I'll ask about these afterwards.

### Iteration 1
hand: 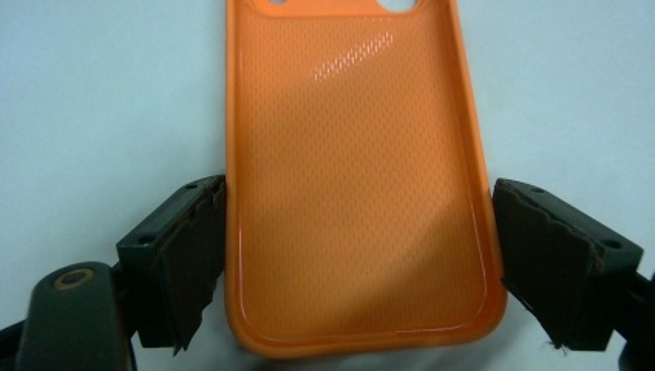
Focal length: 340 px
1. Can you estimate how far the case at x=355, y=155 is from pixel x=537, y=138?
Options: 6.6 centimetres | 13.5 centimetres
6.6 centimetres

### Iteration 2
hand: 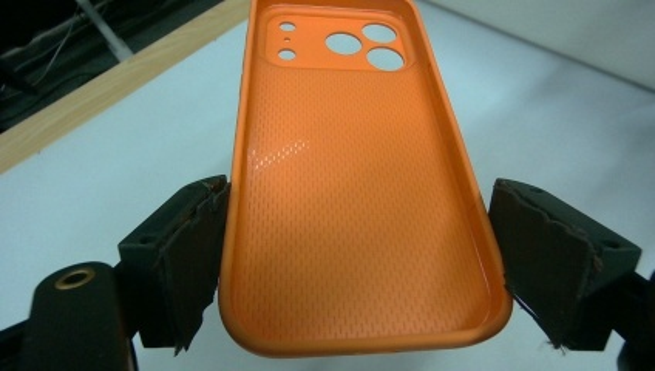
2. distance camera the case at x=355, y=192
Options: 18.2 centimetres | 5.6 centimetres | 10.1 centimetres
10.1 centimetres
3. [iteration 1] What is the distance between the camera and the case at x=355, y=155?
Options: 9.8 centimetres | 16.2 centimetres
9.8 centimetres
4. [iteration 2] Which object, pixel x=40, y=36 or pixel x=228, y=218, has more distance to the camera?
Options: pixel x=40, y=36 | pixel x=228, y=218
pixel x=40, y=36
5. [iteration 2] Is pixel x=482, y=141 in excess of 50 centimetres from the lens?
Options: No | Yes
No
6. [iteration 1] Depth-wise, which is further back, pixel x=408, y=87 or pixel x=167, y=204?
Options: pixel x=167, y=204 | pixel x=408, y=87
pixel x=408, y=87
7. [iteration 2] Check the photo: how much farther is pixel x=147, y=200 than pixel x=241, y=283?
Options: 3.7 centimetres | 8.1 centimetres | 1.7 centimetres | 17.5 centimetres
17.5 centimetres
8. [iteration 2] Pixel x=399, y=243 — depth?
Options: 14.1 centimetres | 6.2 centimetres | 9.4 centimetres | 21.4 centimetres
9.4 centimetres
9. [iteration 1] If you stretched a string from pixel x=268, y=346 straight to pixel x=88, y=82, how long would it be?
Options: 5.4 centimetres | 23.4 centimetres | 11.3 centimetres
11.3 centimetres
